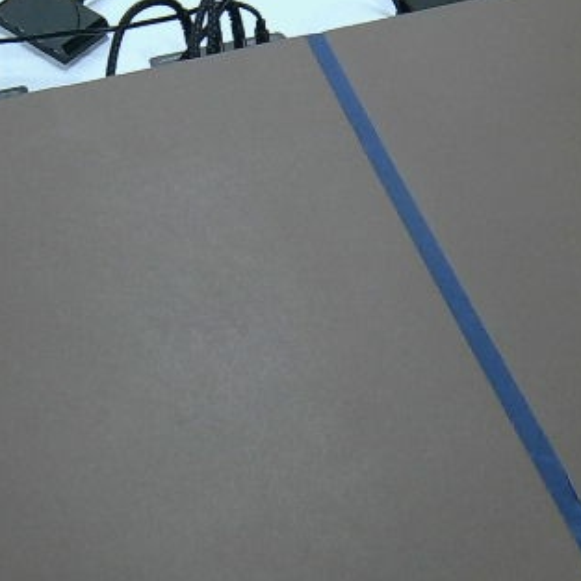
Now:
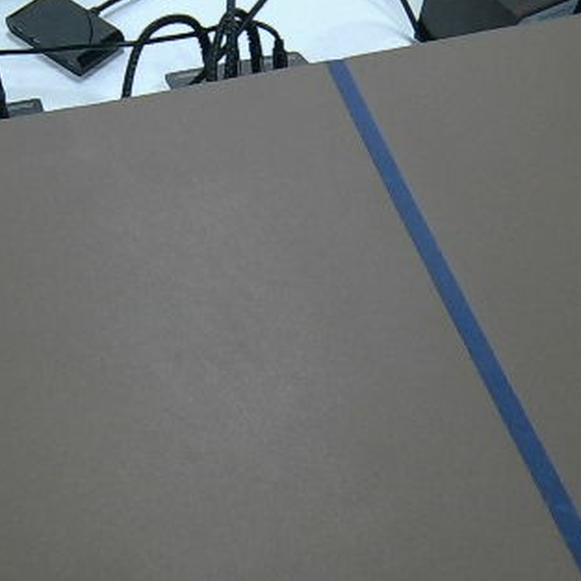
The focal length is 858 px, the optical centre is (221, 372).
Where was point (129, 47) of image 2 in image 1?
[112, 31]
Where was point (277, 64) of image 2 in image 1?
[258, 41]
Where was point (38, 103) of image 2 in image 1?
[23, 89]
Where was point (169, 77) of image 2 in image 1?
[154, 60]
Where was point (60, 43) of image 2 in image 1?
[45, 31]
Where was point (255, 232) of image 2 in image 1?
[238, 203]
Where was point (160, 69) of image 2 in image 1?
[145, 54]
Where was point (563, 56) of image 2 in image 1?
[540, 23]
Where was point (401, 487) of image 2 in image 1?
[387, 443]
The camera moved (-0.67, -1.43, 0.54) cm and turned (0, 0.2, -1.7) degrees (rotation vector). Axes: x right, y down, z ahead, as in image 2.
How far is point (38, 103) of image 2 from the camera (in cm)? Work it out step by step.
Same point in image 1: (23, 89)
Lens distortion: small
Corrected for the turn = (23, 89) rotated by (0, -0.2, 1.7) degrees = (28, 83)
Parallax in y = 83 - 103 = -20 px
Pixels from centre = 83 - 372 = -289 px
Depth = (focal length * move down - pixels from centre * move ahead) / parallax = (858 * (-1.43) - (-289) * 0.54) / (-20) = (-1226.94 - (-156.06)) / (-20) = -1070.88 / (-20) = 53.5 cm
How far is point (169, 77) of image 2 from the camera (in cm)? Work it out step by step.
Same point in image 1: (154, 60)
Lens distortion: small
Corrected for the turn = (154, 60) rotated by (0, -0.2, 1.7) degrees = (160, 58)
Parallax in y = 58 - 77 = -19 px
Pixels from centre = 58 - 372 = -314 px
Depth = (focal length * move down - pixels from centre * move ahead) / parallax = (858 * (-1.43) - (-314) * 0.54) / (-19) = (-1226.94 - (-169.56)) / (-19) = -1057.38 / (-19) = 55.7 cm
